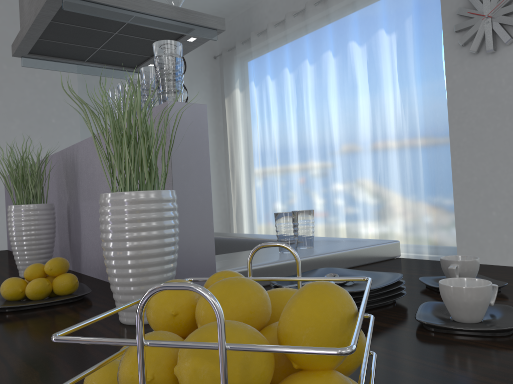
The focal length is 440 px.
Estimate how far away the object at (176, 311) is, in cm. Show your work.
Edge pixels: (146, 314), (194, 314)
Actual span ≈ 4.2 cm
Span in pixels = 194 − 146 = 48 px
Distance from the camera = focal length × actual span / span in pixels = 440 × 4.2 / 48 = 38.5 cm
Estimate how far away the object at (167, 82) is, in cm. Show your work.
Edge pixels: (168, 55), (172, 101)
Actual span ≈ 11.0 cm
Span in pixels = √((172 − 168)² + (101 − 55)²) = 46 px
Distance from the camera = focal length × actual span / span in pixels = 440 × 11.0 / 46 = 105.2 cm
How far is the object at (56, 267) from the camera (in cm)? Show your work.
Edge pixels: (44, 267), (69, 267)
Actual span ≈ 6.1 cm
Span in pixels = 69 − 44 = 25 px
Distance from the camera = focal length × actual span / span in pixels = 440 × 6.1 / 25 = 107.4 cm
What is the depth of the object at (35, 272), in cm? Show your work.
Edge pixels: (23, 274), (44, 269)
Actual span ≈ 5.2 cm
Span in pixels = √((44 − 23)² + (274 − 269)²) = 22 px
Distance from the camera = focal length × actual span / span in pixels = 440 × 5.2 / 22 = 104.0 cm
